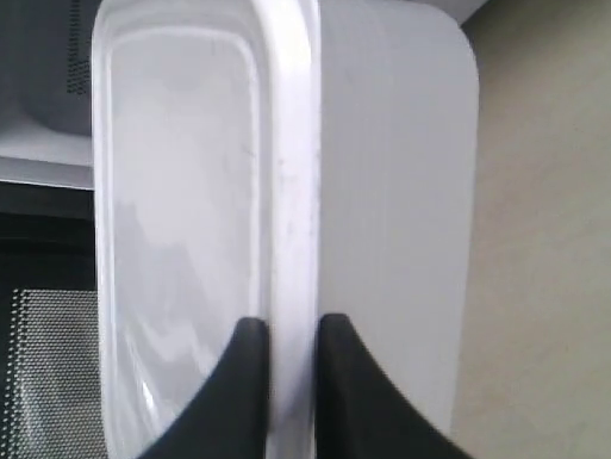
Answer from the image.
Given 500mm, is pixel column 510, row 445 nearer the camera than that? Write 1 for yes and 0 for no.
1
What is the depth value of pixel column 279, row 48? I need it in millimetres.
Approx. 108mm.
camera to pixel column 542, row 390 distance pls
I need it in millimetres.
Approx. 249mm.
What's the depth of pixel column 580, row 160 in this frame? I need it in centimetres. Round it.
Approx. 24cm.
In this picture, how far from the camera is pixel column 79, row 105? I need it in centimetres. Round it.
Approx. 39cm.
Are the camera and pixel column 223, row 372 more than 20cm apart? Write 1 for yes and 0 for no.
0
